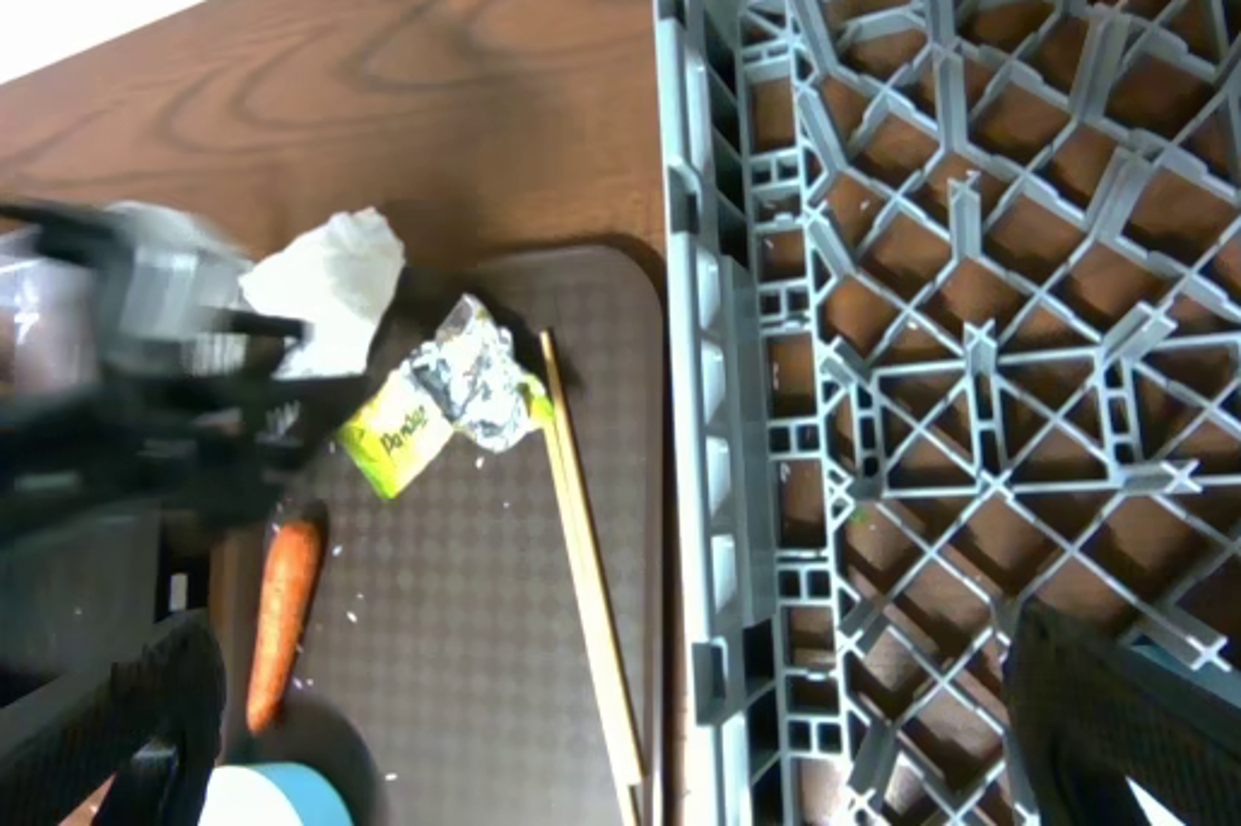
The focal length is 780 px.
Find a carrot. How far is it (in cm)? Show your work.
Position in the image: (290, 569)
Edges: (252, 730), (302, 522)
Span in the image = sqrt((302 - 252)^2 + (730 - 522)^2) = 214 px
Physical span: about 13.6 cm
Depth = focal length * physical span / span in the image = 780 * 13.6 / 214 = 49.6 cm
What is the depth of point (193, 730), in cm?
8.2
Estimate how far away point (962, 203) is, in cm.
29.0
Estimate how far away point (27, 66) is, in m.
0.704
